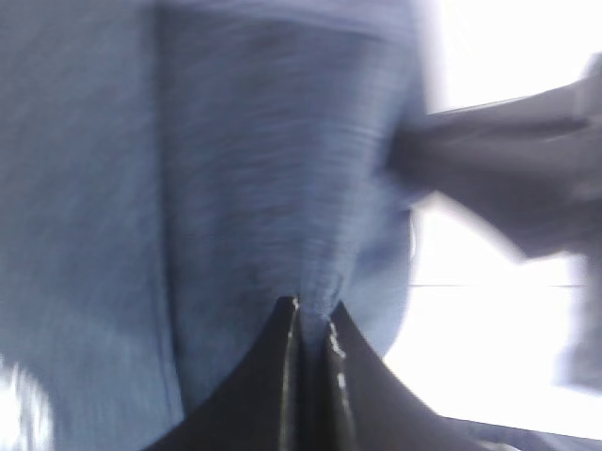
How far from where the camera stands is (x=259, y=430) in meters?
0.06

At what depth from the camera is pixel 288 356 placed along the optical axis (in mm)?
89

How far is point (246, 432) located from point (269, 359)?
22mm

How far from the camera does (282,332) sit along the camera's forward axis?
0.316ft

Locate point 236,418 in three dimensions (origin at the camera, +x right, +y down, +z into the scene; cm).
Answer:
(-0.9, 3.0, 6.8)

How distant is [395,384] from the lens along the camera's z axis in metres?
0.08

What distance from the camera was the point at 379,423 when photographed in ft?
0.22

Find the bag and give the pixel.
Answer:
[263, 169]

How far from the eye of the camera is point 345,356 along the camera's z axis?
87mm

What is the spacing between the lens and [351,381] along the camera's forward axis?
0.08 metres

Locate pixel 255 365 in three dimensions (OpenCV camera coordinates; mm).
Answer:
(-8, 28, 84)

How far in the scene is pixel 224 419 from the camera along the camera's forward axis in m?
0.07
